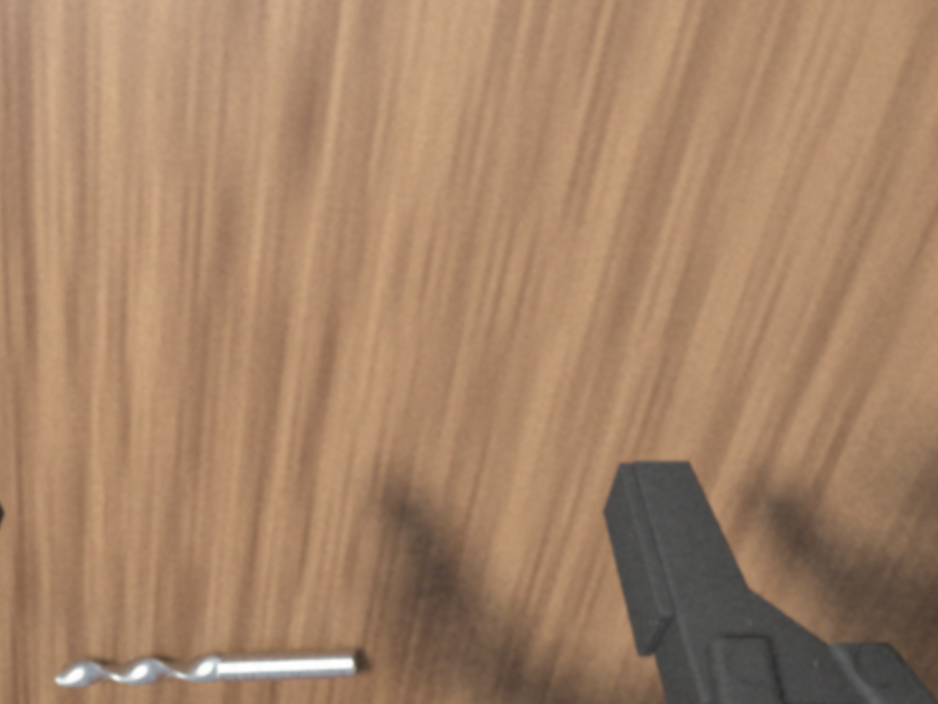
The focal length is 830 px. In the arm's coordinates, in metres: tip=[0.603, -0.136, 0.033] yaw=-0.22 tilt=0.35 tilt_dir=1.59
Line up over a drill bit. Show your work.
Drill bit: at (220, 668)
Going straight down, the gripper lands at: (362, 248)
Gap right in the picture ≈ -0.047 m
Gap up in the picture ≈ -0.142 m
Picture right, in the arm's axes = (cos(yaw), sin(yaw)) = (cos(-0.22), sin(-0.22)) = (0.976, -0.218)
Picture up, in the arm's axes = (-sin(yaw), cos(yaw)) = (0.218, 0.976)
Move = gap right × picture right + gap up × picture up = -0.047 × (0.976, -0.218) + (-0.142) × (0.218, 0.976) = (-0.077, -0.128) m
Goal = tip + move = (0.603, -0.136) + (-0.077, -0.128) = (0.526, -0.264) m
Length of the move = √((-0.077)² + (-0.128)²) = 0.149 m
Lined up before the move (within 0.02 m)? 0.149 ≥ 0.02, so no
